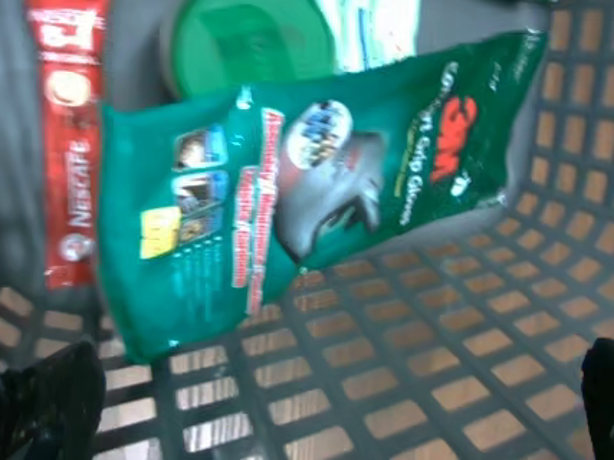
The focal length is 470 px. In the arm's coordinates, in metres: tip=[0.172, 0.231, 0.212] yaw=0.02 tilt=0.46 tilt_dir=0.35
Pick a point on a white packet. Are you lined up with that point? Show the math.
White packet: pixel (367, 0)
Spot straight below the gripper: (230, 211)
Error right in the picture ≈ 0.097 m
Error up in the picture ≈ 0.089 m
Picture right, in the arm's axes = (cos(yaw), sin(yaw)) = (cos(0.02), sin(0.02)) = (1.000, 0.020)
Picture up, in the arm's axes = (-sin(yaw), cos(yaw)) = (-0.020, 1.000)
Move = error right × picture right + error up × picture up = 0.097 × (1.000, 0.020) + 0.089 × (-0.020, 1.000) = (0.095, 0.091) m
New position = tip + move = (0.172, 0.231) + (0.095, 0.091) = (0.267, 0.322) m
Length of the move = √(0.095² + 0.091²) = 0.132 m
Lined up (within 0.02 m)? 0.132 ≥ 0.02, so no
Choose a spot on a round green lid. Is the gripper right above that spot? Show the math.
Round green lid: pixel (243, 36)
Spot straight below the gripper: (230, 211)
Error right in the picture ≈ 0.011 m
Error up in the picture ≈ 0.067 m
Picture right, in the arm's axes = (cos(yaw), sin(yaw)) = (cos(0.02), sin(0.02)) = (1.000, 0.020)
Picture up, in the arm's axes = (-sin(yaw), cos(yaw)) = (-0.020, 1.000)
Move = error right × picture right + error up × picture up = 0.011 × (1.000, 0.020) + 0.067 × (-0.020, 1.000) = (0.010, 0.067) m
New position = tip + move = (0.172, 0.231) + (0.010, 0.067) = (0.182, 0.298) m
Length of the move = √(0.010² + 0.067²) = 0.068 m
Lined up (within 0.02 m)? 0.068 ≥ 0.02, so no
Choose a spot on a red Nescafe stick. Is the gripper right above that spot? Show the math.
Red Nescafe stick: pixel (68, 130)
Spot straight below the gripper: (230, 211)
Error right in the picture ≈ -0.062 m
Error up in the picture ≈ 0.024 m
Picture right, in the arm's axes = (cos(yaw), sin(yaw)) = (cos(0.02), sin(0.02)) = (1.000, 0.020)
Picture up, in the arm's axes = (-sin(yaw), cos(yaw)) = (-0.020, 1.000)
Move = error right × picture right + error up × picture up = -0.062 × (1.000, 0.020) + 0.024 × (-0.020, 1.000) = (-0.062, 0.023) m
New position = tip + move = (0.172, 0.231) + (-0.062, 0.023) = (0.110, 0.254) m
Length of the move = √((-0.062)² + 0.023²) = 0.066 m
Lined up (within 0.02 m)? 0.066 ≥ 0.02, so no
